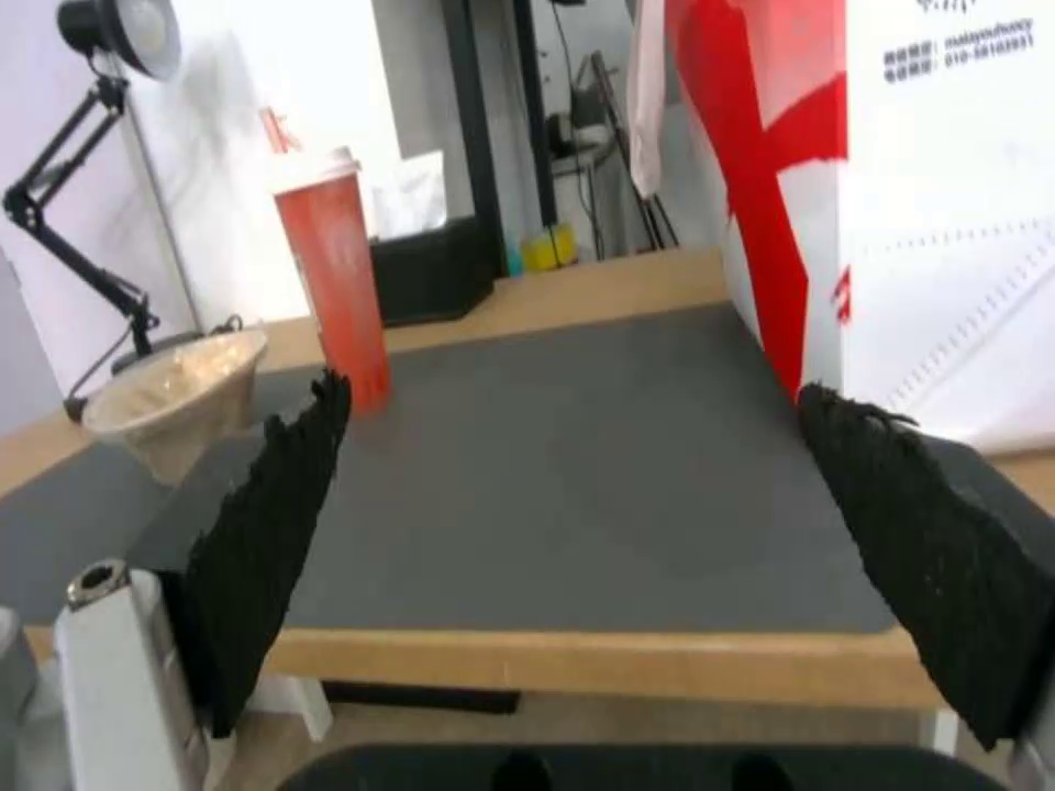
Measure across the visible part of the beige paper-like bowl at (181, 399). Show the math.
True size ≈ 17.4 cm
Edges: (127, 445), (263, 332)
Apparent size = √((263 - 127)² + (445 - 332)²) = 177 px
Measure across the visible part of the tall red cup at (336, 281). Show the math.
True size ≈ 6.4 cm
Edges: (304, 287), (373, 276)
Apparent size = √((373 - 304)² + (287 - 276)²) = 70 px
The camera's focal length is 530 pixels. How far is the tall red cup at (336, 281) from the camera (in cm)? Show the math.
Depth = focal length · true size / apparent size = 530 · 6.4 / 70 = 48.5 cm
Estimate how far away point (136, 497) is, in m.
0.49
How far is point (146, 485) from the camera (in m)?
0.51
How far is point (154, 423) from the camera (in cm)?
43.0
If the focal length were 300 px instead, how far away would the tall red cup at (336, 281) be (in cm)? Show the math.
Depth = focal length · true size / apparent size = 300 · 6.4 / 70 = 27.4 cm
